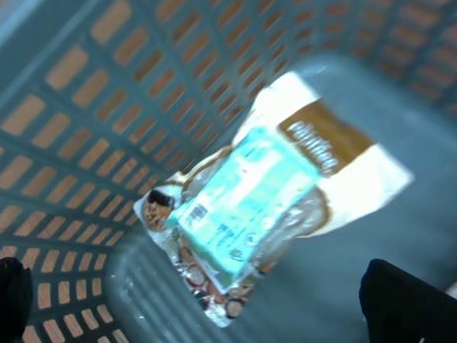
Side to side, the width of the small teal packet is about 6 cm.
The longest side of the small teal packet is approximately 13 cm.
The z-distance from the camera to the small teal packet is 28 cm.
